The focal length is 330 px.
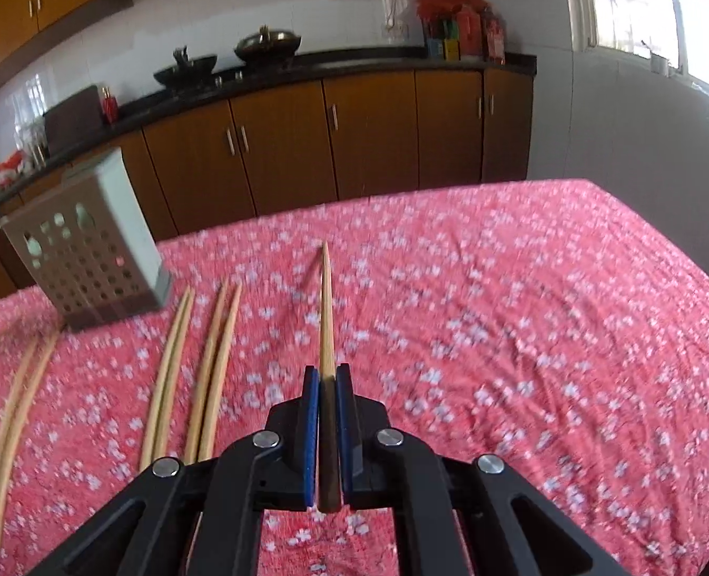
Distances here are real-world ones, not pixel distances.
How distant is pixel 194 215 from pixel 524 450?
1507 mm

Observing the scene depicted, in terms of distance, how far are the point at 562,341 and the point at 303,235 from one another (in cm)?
27.5

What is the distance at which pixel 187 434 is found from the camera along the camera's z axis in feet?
0.572

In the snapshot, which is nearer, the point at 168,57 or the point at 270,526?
the point at 270,526

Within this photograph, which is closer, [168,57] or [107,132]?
[107,132]

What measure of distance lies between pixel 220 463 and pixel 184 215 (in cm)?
150.8

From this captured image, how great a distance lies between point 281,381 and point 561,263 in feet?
0.948

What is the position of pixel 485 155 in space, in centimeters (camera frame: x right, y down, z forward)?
(72.8, -72.2, 158.2)

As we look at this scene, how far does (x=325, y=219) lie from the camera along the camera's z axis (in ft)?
1.228

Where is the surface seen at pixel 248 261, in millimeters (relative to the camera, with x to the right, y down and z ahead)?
(-107, -27, 319)

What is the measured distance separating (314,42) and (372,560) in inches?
81.46

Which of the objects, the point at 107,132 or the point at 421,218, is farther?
the point at 107,132

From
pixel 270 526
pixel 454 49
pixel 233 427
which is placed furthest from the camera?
pixel 454 49

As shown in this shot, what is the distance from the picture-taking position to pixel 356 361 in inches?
8.55

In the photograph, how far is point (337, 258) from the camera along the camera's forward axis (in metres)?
0.312

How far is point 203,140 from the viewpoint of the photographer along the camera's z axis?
1151mm

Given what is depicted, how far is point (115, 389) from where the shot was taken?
0.198m

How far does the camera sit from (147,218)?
4.118 feet

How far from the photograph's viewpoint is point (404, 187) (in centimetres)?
158.3

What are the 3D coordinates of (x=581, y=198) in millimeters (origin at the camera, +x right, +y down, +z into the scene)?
(359, -140, 407)

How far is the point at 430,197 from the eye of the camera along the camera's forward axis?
16.05 inches

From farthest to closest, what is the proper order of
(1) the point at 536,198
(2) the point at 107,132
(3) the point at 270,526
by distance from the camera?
(2) the point at 107,132 > (1) the point at 536,198 > (3) the point at 270,526

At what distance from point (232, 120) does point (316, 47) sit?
33.00 inches
